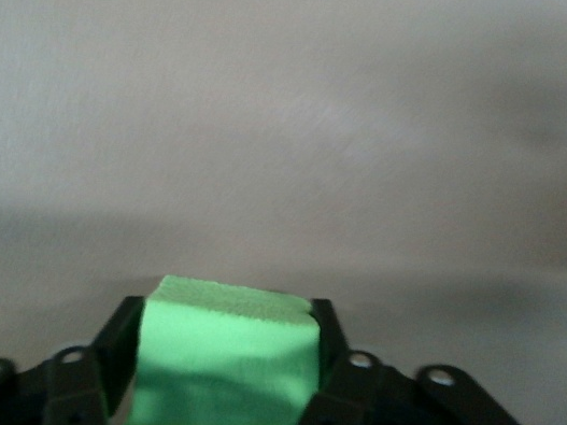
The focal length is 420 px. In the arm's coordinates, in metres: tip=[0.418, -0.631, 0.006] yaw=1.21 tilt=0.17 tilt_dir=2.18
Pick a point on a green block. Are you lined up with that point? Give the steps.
Green block: at (229, 352)
Spot straight below the gripper: (226, 331)
Offset right in the picture ~ 0.000 m
Offset up in the picture ~ 0.006 m (as if seen from straight overhead; perspective puts the point's pixel below the landing spot)
Picture right, in the arm's axes = (cos(yaw), sin(yaw)) = (cos(1.21), sin(1.21)) = (0.353, 0.936)
Picture up, in the arm's axes = (-sin(yaw), cos(yaw)) = (-0.936, 0.353)
Move = offset right * picture right + offset up * picture up = 0.000 * (0.353, 0.936) + 0.006 * (-0.936, 0.353) = (-0.006, 0.002) m
New position = tip + move = (0.418, -0.631) + (-0.006, 0.002) = (0.412, -0.629) m
Length of the move = sqrt((-0.006)**2 + 0.002**2) = 0.006 m
Lined up (within 0.02 m)? 0.006 < 0.02, so yes
